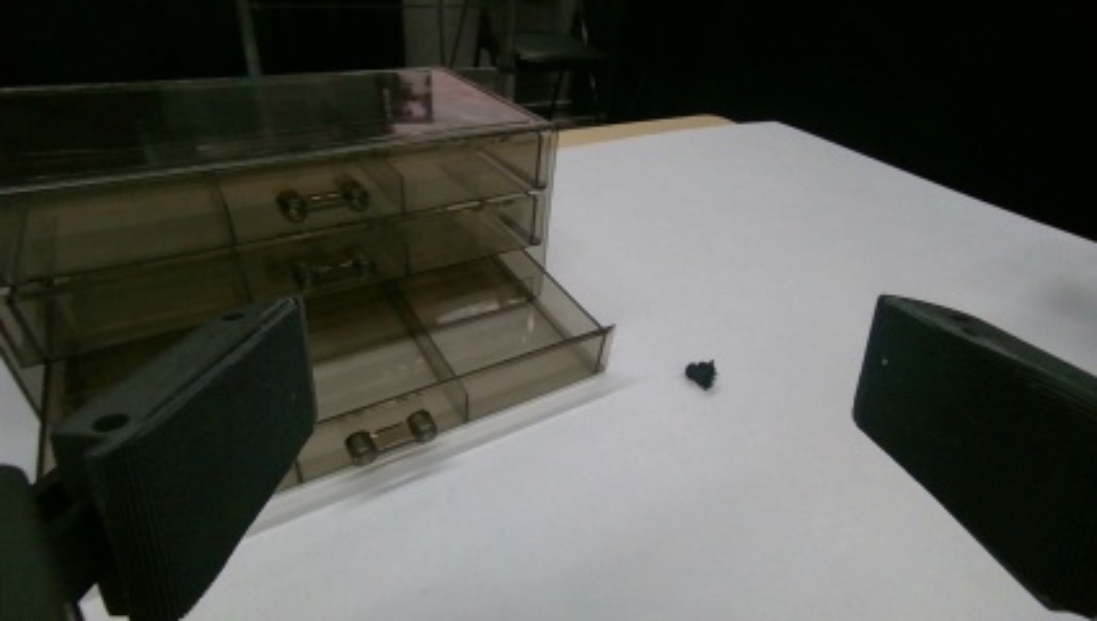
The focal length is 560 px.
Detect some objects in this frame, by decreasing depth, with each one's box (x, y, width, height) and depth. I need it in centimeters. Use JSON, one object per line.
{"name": "black chair", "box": [505, 0, 103, 122], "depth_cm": 196.0}
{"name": "small black object", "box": [686, 360, 31, 31], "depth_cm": 28.6}
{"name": "transparent brown drawer box", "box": [0, 70, 611, 416], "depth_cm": 25.9}

